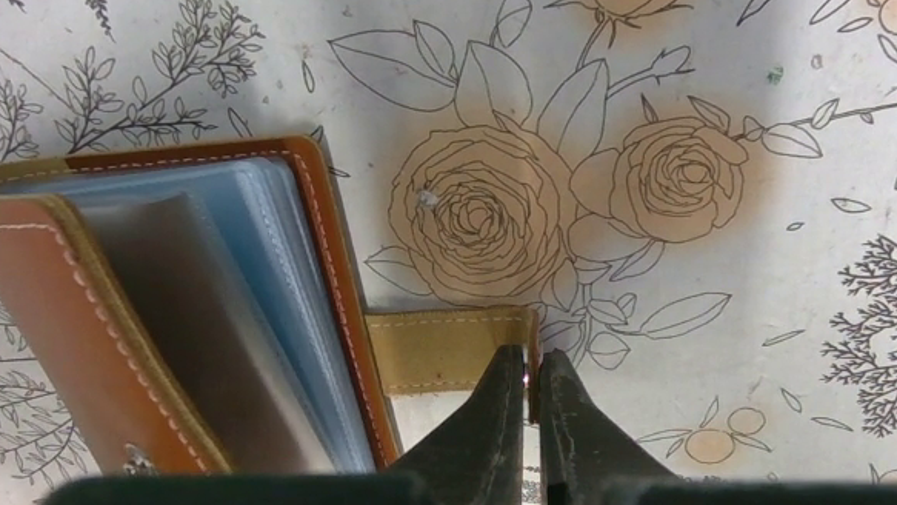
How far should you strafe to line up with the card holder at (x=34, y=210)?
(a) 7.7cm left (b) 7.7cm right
a
